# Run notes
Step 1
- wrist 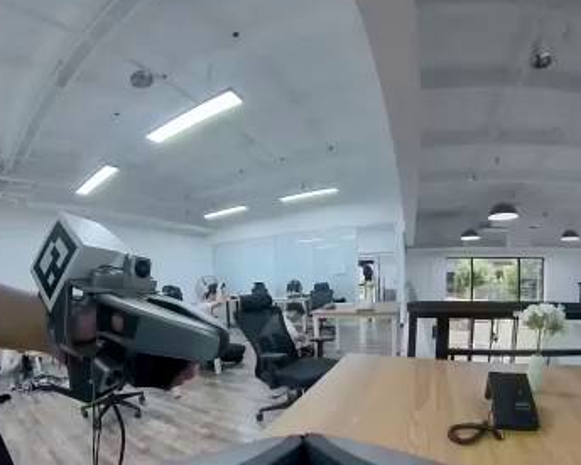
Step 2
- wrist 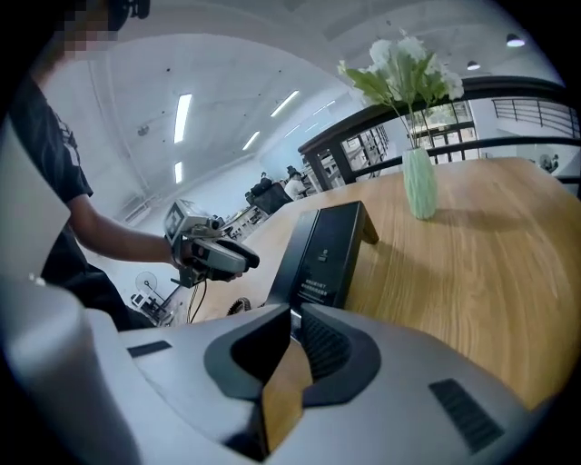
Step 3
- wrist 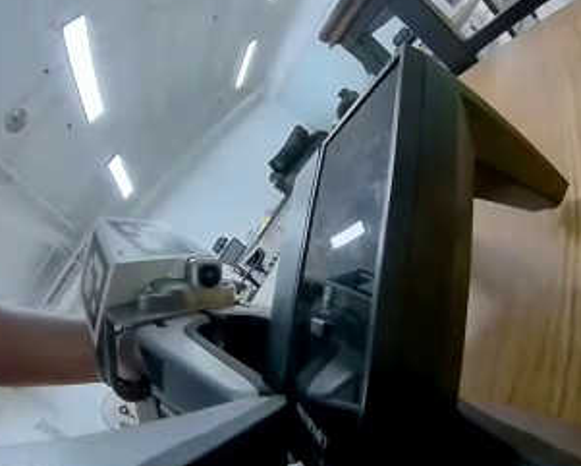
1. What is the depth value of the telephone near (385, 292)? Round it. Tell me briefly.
Approximately 8 cm.
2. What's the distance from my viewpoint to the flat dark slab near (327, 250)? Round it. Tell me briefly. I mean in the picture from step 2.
It's roughly 17 cm from the lens.
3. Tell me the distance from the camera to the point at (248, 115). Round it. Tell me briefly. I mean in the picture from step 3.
601 cm from the camera.
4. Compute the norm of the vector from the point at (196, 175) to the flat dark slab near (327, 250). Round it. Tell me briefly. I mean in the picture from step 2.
602 cm or so.
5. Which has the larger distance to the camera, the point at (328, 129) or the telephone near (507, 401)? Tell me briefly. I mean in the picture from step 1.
Probably the point at (328, 129).
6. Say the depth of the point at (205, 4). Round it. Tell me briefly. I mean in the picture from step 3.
About 378 cm.
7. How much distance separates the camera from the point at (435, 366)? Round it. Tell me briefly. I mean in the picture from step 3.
Looks like 7 cm.
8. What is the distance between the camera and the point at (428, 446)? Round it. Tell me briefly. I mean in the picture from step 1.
It's roughly 38 cm from the lens.
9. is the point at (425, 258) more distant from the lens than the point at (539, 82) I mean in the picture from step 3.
Nope.
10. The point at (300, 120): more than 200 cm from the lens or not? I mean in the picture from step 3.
Yep.
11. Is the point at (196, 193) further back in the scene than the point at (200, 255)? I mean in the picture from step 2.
Yep.
